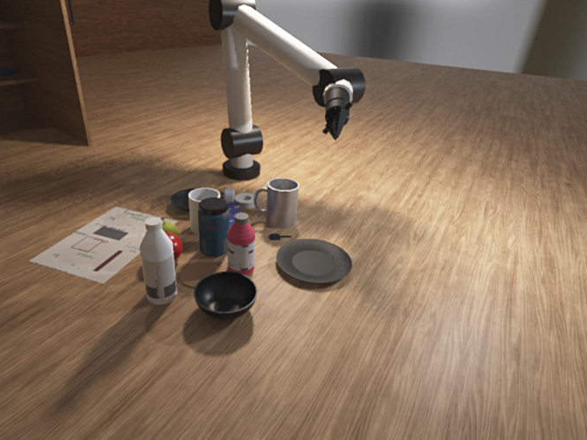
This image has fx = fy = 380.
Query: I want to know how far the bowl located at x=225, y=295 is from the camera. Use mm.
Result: 794
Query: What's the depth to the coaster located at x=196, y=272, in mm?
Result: 853
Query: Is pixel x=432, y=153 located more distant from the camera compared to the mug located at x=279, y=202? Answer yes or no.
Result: Yes
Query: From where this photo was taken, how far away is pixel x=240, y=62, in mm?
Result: 1202
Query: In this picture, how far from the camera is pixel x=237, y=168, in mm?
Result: 1322
